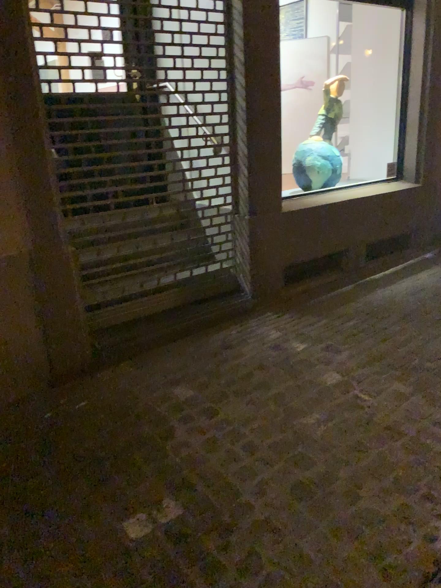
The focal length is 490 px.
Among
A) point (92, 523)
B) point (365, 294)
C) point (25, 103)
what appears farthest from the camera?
point (365, 294)

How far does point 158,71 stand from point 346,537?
8.02 feet

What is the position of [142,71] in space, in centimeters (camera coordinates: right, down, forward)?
(-42, -118, 266)

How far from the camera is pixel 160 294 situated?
3.06m

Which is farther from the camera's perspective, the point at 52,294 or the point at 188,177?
the point at 188,177

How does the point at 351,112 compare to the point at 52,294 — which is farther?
the point at 351,112

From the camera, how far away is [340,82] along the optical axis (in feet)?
12.8

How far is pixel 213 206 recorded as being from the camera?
10.4 feet

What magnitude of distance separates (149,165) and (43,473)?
1.71 meters

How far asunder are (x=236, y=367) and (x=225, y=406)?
0.35m

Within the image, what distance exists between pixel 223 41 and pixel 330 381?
2.12 meters

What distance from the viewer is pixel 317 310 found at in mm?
3215

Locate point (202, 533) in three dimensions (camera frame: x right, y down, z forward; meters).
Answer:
(-0.06, 0.82, 1.64)

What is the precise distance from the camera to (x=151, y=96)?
272cm

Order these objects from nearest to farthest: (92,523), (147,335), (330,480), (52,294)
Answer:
1. (92,523)
2. (330,480)
3. (52,294)
4. (147,335)

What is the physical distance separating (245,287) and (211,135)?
1.00 meters

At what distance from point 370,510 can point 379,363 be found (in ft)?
3.28

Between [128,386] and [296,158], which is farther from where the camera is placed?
[296,158]

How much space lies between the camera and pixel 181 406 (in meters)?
2.32

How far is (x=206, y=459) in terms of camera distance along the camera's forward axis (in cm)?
197

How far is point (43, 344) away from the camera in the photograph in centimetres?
249

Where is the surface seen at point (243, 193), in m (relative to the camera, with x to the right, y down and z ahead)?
(0.15, -0.61, 3.13)

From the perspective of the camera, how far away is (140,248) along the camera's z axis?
290cm
